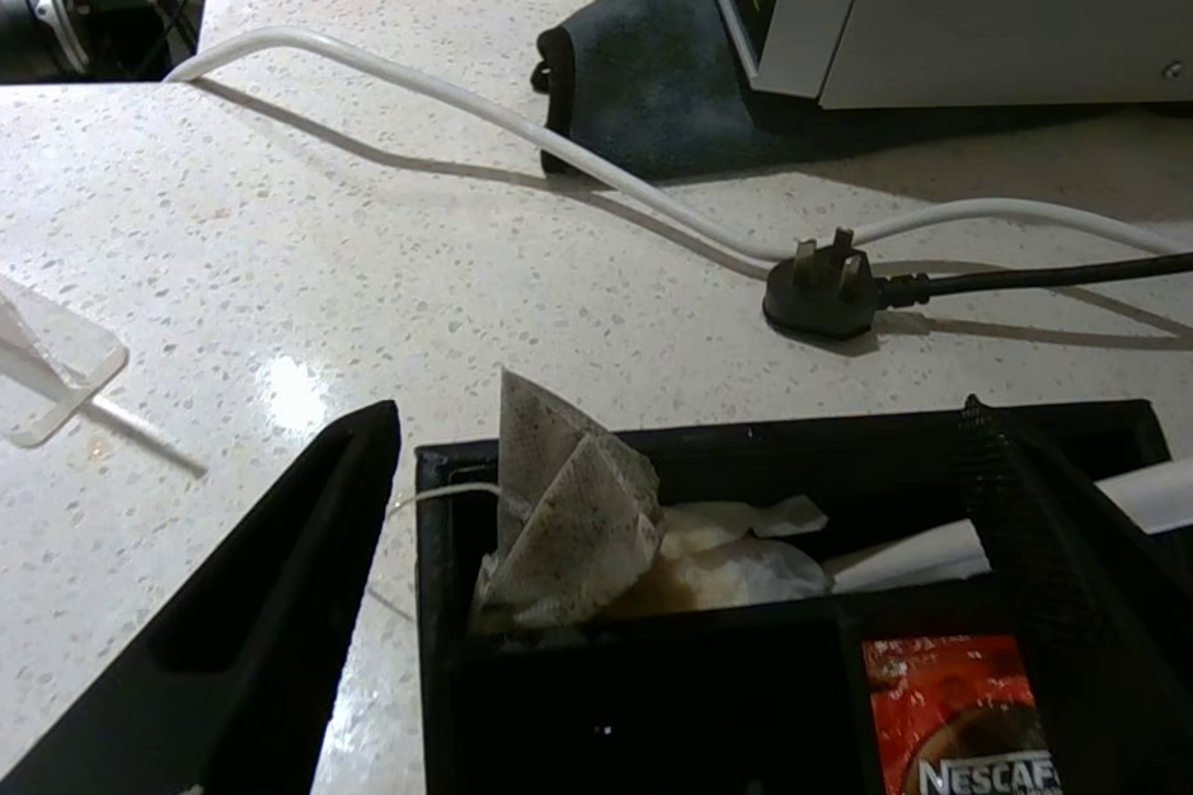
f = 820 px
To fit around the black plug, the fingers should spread 39 millimeters.
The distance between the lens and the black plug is 282 millimeters.
